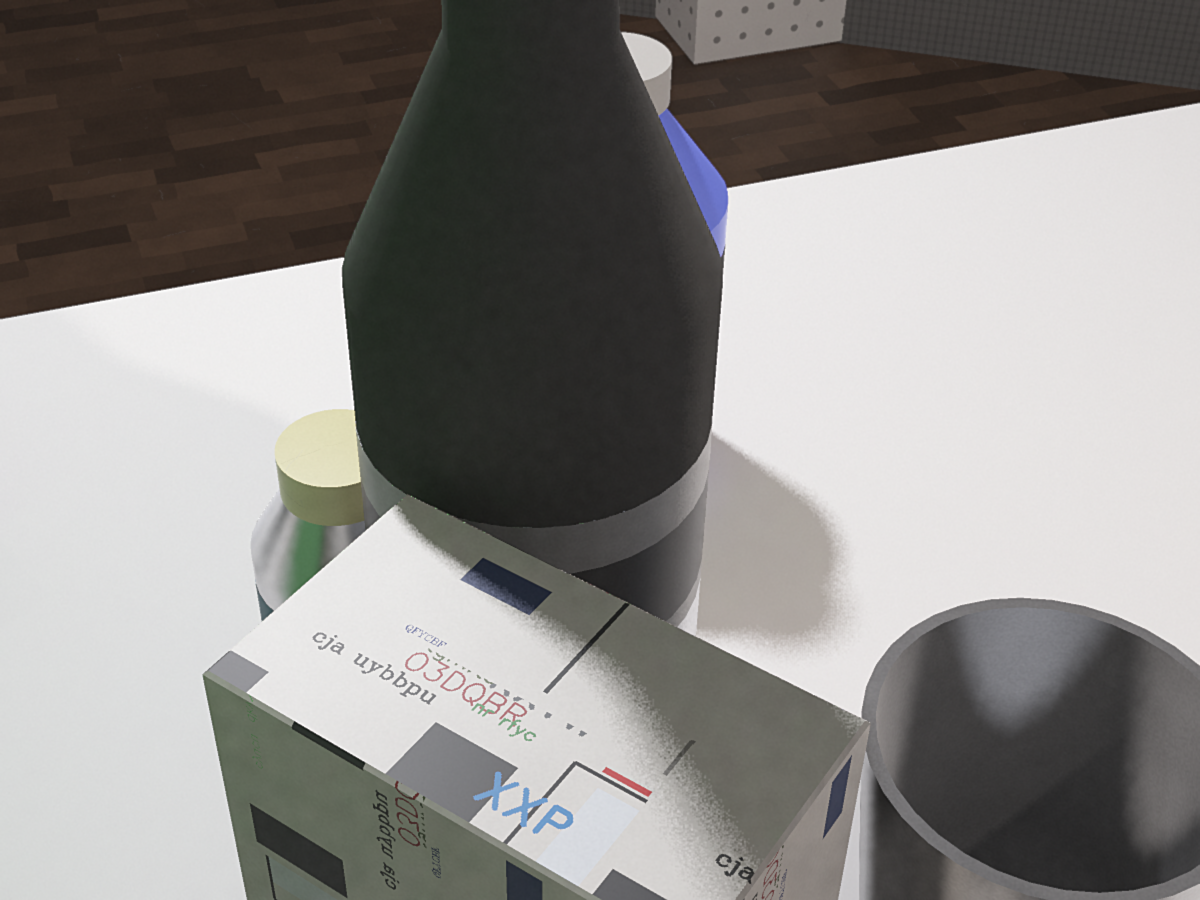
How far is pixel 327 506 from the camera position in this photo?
423 mm

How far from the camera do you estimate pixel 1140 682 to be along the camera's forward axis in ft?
1.239

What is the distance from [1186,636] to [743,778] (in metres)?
0.288

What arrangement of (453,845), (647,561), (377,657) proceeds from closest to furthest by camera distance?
1. (453,845)
2. (377,657)
3. (647,561)

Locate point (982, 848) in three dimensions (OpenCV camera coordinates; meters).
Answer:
(0.094, 0.098, 0.422)

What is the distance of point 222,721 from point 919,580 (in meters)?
0.290

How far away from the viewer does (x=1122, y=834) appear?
396 millimetres

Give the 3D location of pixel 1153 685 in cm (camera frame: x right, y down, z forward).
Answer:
(12.1, 5.1, 37.6)

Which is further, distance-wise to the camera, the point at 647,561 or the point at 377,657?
the point at 647,561

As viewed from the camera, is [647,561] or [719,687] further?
[647,561]

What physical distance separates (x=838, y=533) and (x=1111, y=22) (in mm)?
2101

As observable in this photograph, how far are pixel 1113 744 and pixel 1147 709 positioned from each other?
15mm

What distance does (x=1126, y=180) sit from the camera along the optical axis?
2.372ft

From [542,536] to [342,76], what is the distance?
222.7 cm

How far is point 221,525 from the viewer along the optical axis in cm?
55.5

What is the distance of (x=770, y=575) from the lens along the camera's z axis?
0.542m

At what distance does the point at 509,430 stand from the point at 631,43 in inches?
8.16

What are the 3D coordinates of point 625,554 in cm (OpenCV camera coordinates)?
(0.5, 2.1, 35.1)

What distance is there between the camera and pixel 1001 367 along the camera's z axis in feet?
2.050

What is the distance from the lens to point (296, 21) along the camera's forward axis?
8.506 ft

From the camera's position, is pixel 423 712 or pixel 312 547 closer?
pixel 423 712

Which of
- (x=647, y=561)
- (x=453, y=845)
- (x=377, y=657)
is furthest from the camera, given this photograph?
(x=647, y=561)

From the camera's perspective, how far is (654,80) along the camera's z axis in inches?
18.91
